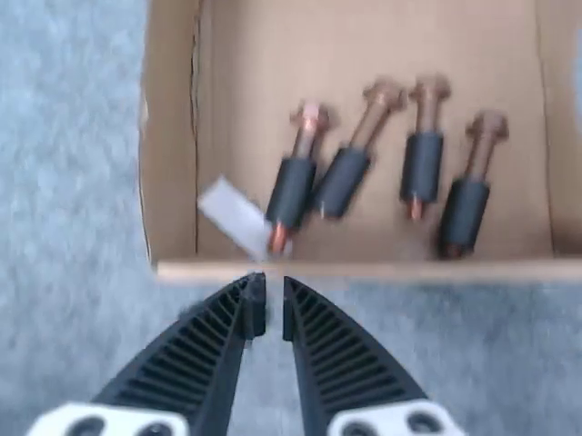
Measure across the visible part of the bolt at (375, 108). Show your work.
Physical size ≈ 3.5 cm
Edges: (353, 135), (396, 84)
Size in pixels = √((396 − 353)² + (135 − 84)²) = 67 px
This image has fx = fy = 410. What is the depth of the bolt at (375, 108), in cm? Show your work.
Distance from the camera = focal length × physical size ÷ size in pixels = 410 × 3.5 ÷ 67 = 21.4 cm
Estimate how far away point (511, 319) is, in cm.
21.2
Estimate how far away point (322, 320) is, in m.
0.109
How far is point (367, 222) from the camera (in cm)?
21.2
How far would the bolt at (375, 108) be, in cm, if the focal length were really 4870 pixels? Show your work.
Distance from the camera = focal length × physical size ÷ size in pixels = 4870 × 3.5 ÷ 67 = 254.4 cm
